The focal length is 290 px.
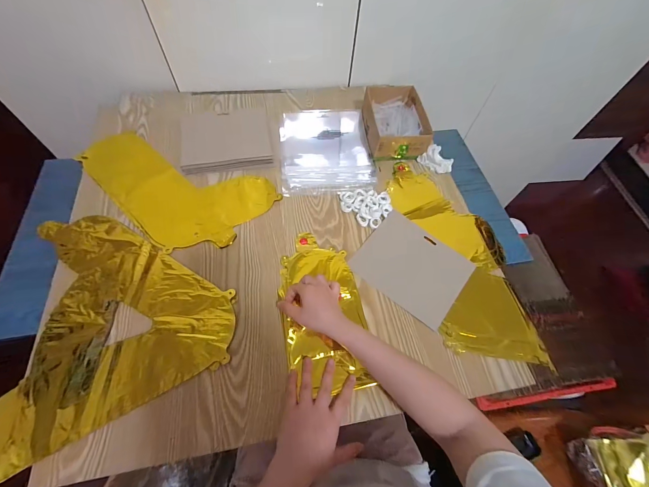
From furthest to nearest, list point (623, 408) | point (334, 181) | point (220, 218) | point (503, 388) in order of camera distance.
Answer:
point (623, 408), point (334, 181), point (220, 218), point (503, 388)

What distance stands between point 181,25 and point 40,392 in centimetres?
74.0

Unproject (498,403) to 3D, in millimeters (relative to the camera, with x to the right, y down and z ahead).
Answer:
(414, 382, 688)

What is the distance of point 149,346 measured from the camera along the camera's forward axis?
0.445 meters

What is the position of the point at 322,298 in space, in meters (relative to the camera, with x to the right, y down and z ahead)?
(-0.003, 0.086, 0.453)

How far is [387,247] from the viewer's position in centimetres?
63.8

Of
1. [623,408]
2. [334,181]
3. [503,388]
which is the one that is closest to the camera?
[503,388]

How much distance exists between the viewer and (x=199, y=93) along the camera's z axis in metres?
0.767

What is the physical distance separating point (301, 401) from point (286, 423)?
0.110 ft

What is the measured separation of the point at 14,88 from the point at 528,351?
133.8 centimetres

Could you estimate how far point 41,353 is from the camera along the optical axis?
42.9 cm

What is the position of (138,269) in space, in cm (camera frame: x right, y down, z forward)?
(-32.9, 4.6, 51.1)

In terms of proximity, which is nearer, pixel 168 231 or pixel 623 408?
pixel 168 231

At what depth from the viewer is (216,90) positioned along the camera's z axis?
0.778 m

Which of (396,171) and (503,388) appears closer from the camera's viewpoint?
(503,388)

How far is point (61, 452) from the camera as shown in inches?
14.68

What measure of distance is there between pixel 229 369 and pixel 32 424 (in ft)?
0.864

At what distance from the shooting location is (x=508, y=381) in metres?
0.464

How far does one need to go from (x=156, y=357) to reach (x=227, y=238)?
8.98 inches

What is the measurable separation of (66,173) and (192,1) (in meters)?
0.452

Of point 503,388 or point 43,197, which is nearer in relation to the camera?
point 503,388

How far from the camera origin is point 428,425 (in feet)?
1.199

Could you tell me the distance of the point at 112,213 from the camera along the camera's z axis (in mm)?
568
